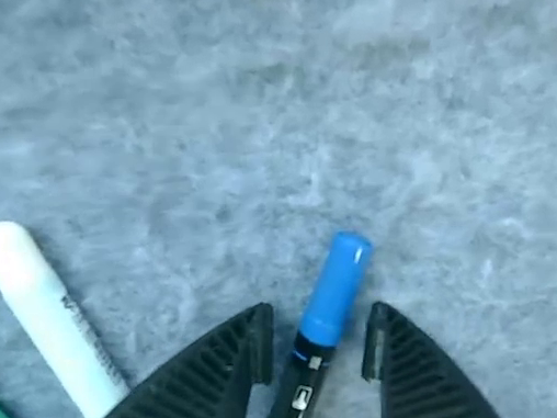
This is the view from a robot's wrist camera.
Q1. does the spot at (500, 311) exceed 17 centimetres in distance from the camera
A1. No

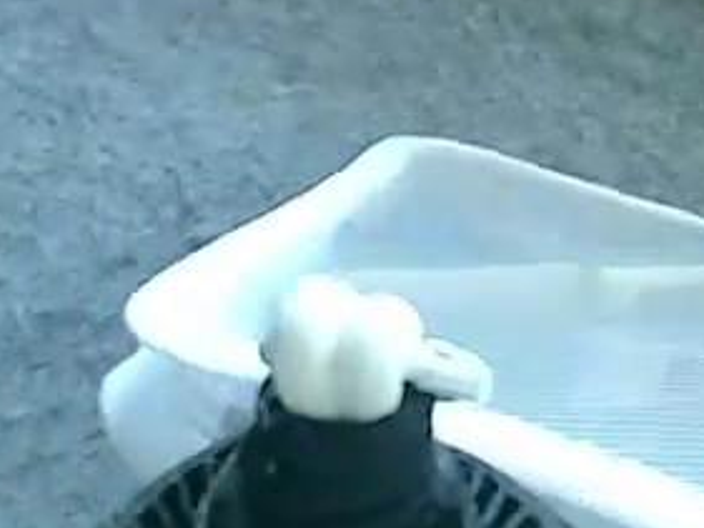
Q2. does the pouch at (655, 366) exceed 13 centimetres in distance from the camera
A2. Yes

